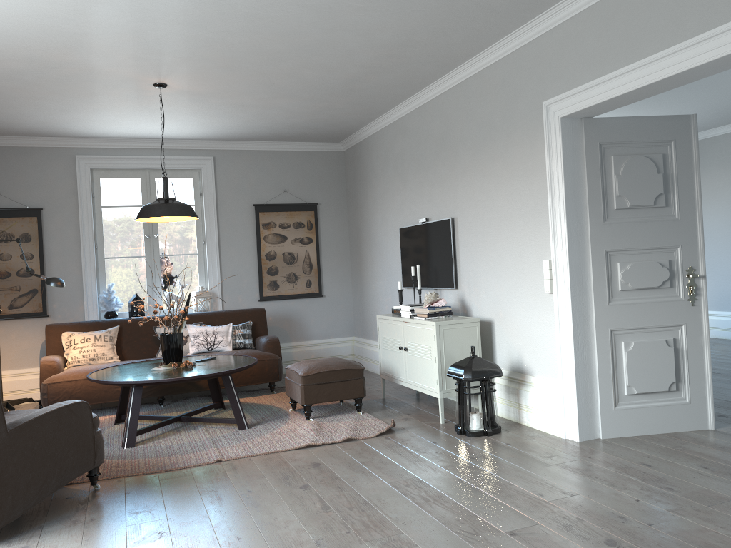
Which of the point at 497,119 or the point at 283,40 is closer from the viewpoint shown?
the point at 283,40

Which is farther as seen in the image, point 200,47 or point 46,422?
point 200,47

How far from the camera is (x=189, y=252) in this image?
718 cm

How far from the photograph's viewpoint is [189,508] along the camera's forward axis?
3.25 metres

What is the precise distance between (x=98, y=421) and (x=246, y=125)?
150 inches

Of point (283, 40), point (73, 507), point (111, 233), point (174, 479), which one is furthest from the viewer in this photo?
point (111, 233)

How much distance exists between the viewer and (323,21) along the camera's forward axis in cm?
395

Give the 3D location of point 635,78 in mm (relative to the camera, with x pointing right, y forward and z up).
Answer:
(1461, 3422, 1037)

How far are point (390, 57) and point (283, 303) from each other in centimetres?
363

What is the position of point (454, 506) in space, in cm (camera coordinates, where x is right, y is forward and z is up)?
(43, 307, -115)

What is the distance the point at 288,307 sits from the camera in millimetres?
7540

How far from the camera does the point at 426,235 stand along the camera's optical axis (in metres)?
5.79

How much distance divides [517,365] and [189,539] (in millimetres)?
2654

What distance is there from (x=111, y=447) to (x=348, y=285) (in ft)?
12.6

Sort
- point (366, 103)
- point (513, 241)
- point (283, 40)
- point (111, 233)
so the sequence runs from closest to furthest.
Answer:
point (283, 40)
point (513, 241)
point (366, 103)
point (111, 233)

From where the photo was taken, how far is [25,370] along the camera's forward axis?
21.4 feet

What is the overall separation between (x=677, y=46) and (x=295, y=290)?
5188 millimetres

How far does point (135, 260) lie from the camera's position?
6.97 metres

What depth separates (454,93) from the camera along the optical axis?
17.3 ft

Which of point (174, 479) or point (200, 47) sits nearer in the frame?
point (174, 479)

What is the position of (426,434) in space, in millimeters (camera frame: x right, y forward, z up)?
(425, 4403, -1148)

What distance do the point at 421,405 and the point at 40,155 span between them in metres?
4.70

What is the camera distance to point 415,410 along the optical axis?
517cm
